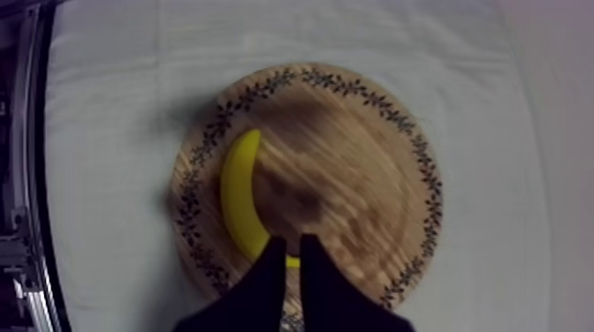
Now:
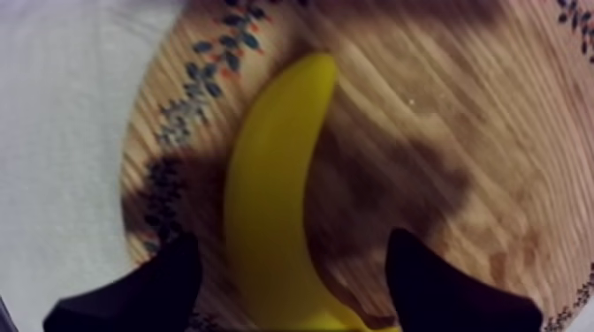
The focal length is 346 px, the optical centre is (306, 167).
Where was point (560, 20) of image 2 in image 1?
[365, 104]
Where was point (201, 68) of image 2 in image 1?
[209, 134]
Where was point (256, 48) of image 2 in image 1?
[230, 127]
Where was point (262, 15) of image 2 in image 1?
[232, 114]
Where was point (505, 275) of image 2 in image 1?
[361, 232]
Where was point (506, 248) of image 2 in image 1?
[356, 216]
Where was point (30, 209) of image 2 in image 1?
[107, 202]
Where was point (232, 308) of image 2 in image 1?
[218, 248]
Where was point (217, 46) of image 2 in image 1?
[215, 126]
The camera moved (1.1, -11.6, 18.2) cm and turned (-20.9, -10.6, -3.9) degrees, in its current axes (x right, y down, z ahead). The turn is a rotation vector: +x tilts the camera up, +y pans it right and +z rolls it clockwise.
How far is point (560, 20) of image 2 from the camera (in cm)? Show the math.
Same point in image 1: (365, 104)
Lens distortion: too large to triangulate
Depth ≈ 12.8 cm
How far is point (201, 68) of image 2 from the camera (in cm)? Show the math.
Same point in image 1: (209, 134)
Lens distortion: too large to triangulate
Depth ≈ 12.8 cm
